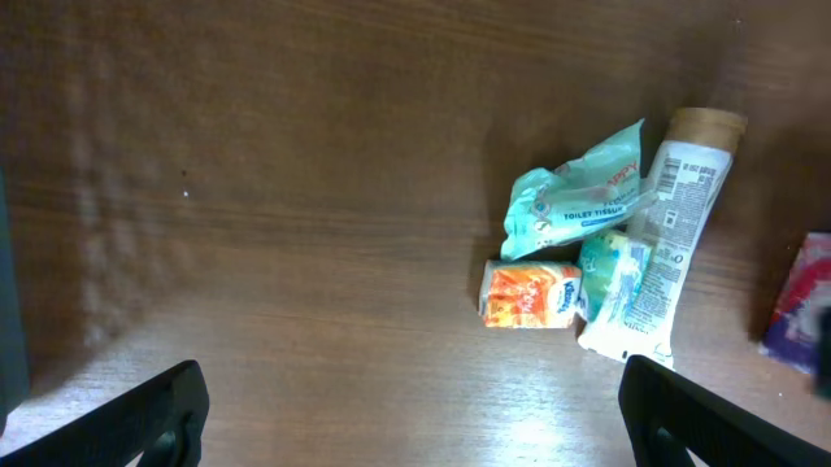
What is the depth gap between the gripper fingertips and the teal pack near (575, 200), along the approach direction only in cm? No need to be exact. 22 cm
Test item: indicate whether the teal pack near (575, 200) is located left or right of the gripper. Right
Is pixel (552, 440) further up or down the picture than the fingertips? Down
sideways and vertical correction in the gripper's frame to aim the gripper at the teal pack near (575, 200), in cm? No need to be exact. Right by 12 cm and down by 4 cm
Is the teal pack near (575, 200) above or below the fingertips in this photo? Above
